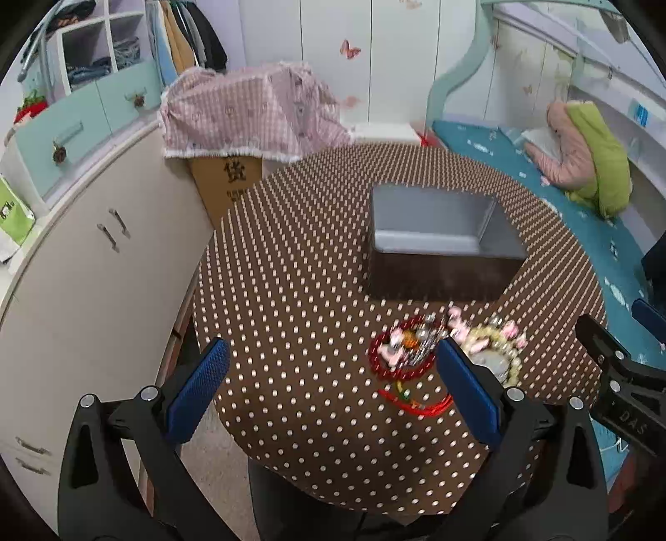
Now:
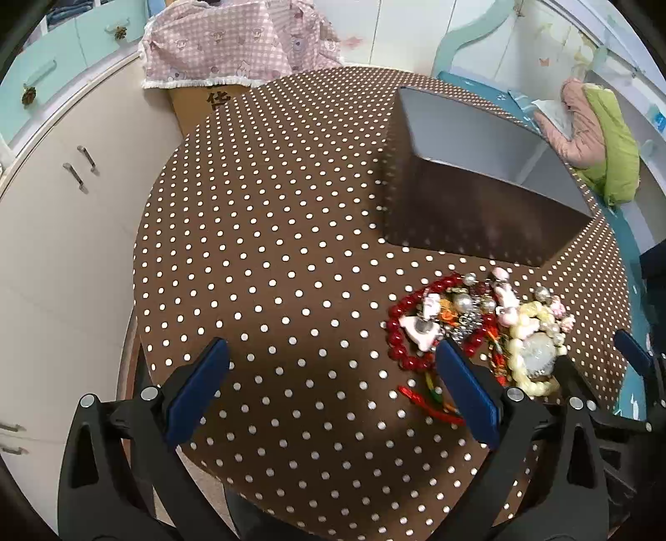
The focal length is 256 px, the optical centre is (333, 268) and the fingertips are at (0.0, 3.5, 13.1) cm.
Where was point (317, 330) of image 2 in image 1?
[324, 358]
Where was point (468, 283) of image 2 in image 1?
[428, 321]
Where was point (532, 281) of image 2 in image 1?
[488, 312]
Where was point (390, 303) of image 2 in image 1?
[371, 338]
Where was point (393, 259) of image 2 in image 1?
[374, 310]
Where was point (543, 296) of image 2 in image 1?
[496, 323]
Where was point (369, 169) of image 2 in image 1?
[358, 248]
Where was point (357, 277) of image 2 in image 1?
[350, 323]
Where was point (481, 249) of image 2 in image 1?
[442, 295]
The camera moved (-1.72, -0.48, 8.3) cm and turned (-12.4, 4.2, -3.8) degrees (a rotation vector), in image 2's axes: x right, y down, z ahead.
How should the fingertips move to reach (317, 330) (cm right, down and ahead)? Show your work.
In image 1: (324, 358)
Lens distortion: too large to triangulate
Depth ≈ 13.1 cm
Right of the camera = (x - centre x) × depth / focal length = (317 - 333) × 13.1 / 256 = -0.8 cm
Down from the camera = (y - centre y) × depth / focal length = (330 - 268) × 13.1 / 256 = 3.2 cm
From the fingertips = (right, down, depth) - fingertips = (-0.8, 3.2, 13.1) - (0.0, 3.5, 13.1) = (-0.8, -0.3, 0.0) cm
Would the fingertips close on that exact spot? yes
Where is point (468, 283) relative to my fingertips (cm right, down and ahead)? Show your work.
In image 1: (428, 321)
Lens distortion: too large to triangulate
Depth ≈ 14.1 cm
Right of the camera ≈ 8.3 cm
Down from the camera ≈ 0.9 cm
From the fingertips = (right, down, depth) - fingertips = (8.3, 0.9, 14.1) - (0.0, 3.5, 13.1) = (8.3, -2.6, 1.0) cm
Would the fingertips close on that exact spot? no
